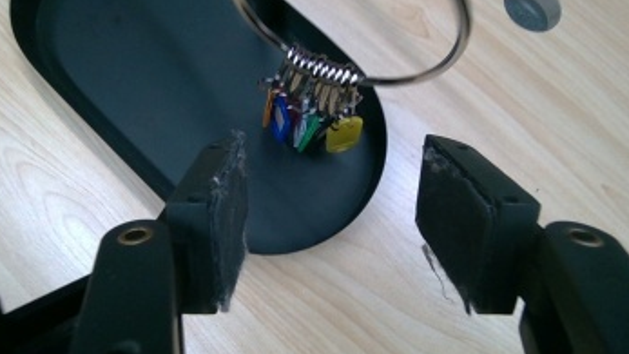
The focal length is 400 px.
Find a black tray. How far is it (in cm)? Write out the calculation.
Pixel: (98, 44)
Opposite edges: (123, 160), (247, 27)
Size in pixels = √((247 − 123)² + (160 − 27)²) = 182 px
Real size ≈ 13.5 cm
Depth = focal length × real size ÷ size in pixels = 400 × 13.5 ÷ 182 = 29.7 cm
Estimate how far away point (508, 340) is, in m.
0.262
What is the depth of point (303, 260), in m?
0.267
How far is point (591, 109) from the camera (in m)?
0.312
